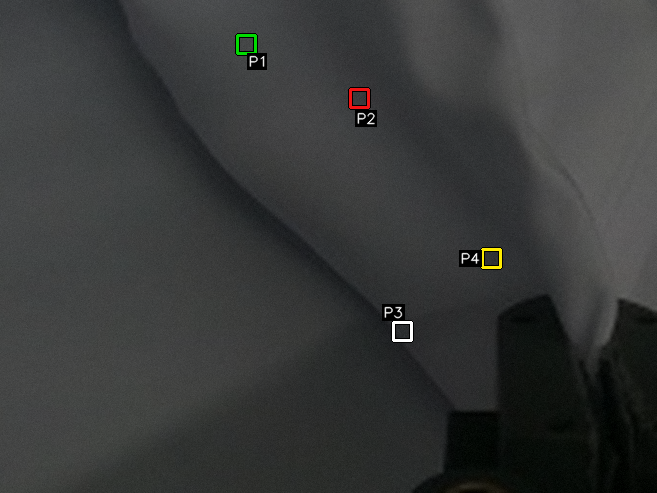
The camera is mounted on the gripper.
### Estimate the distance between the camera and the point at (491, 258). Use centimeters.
11.3 cm

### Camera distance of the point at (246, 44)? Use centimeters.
12.1 cm

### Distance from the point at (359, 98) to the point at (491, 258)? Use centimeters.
2.8 cm

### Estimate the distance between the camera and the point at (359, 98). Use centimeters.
11.9 cm

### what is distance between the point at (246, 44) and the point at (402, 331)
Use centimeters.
4.4 cm

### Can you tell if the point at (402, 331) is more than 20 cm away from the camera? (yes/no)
no

